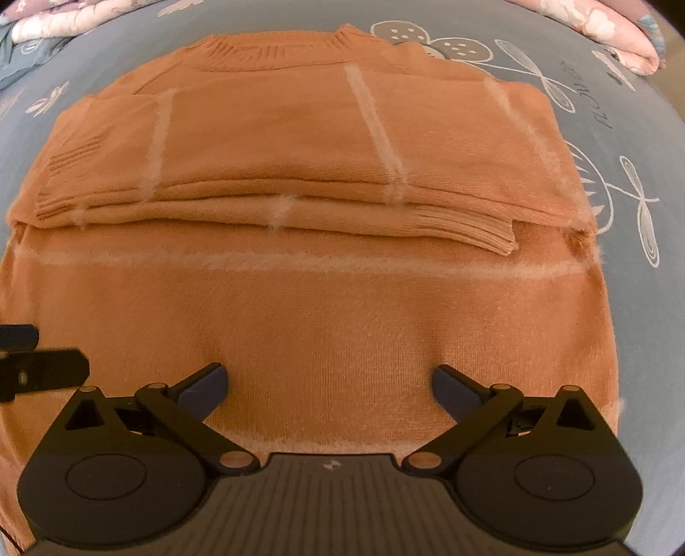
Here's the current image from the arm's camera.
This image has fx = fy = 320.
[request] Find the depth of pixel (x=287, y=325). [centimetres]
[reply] 14.5
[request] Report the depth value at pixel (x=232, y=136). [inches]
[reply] 6.6
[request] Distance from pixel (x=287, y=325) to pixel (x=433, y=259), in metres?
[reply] 0.079
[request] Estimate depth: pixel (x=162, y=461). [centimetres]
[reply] 5.0
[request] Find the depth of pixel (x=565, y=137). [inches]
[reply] 7.7
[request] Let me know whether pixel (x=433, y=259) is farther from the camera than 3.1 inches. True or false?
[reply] true
